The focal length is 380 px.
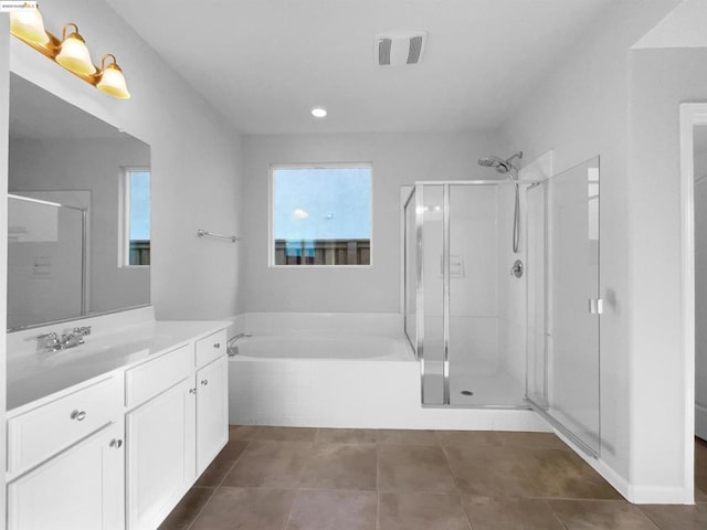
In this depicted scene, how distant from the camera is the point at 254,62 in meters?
2.53

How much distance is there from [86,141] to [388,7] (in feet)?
5.38

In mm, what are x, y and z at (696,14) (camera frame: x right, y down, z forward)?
(1473, -1075, 1637)

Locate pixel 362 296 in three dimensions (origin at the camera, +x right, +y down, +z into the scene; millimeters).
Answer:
(98, 328, 3973)

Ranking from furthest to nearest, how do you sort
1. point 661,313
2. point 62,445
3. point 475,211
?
1. point 475,211
2. point 661,313
3. point 62,445

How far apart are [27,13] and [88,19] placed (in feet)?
1.65

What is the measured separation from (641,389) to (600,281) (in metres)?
0.56

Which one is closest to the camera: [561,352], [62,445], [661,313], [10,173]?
[62,445]

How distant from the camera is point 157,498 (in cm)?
152

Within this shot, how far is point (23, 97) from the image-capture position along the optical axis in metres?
1.50

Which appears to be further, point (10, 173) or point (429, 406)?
point (429, 406)

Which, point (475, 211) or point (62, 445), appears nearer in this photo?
point (62, 445)

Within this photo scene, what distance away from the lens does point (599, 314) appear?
6.70 ft

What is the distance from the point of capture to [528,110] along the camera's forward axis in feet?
10.1

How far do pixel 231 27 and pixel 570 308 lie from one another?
8.43ft

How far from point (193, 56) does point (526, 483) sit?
320 cm

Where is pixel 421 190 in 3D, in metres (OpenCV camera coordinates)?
(0.50, -0.55, 2.82)

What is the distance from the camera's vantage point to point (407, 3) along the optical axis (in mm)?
1967

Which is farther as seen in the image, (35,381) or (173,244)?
(173,244)

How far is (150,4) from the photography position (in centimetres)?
197

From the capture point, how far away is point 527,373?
109 inches

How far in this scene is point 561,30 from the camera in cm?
219

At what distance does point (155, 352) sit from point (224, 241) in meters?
2.10
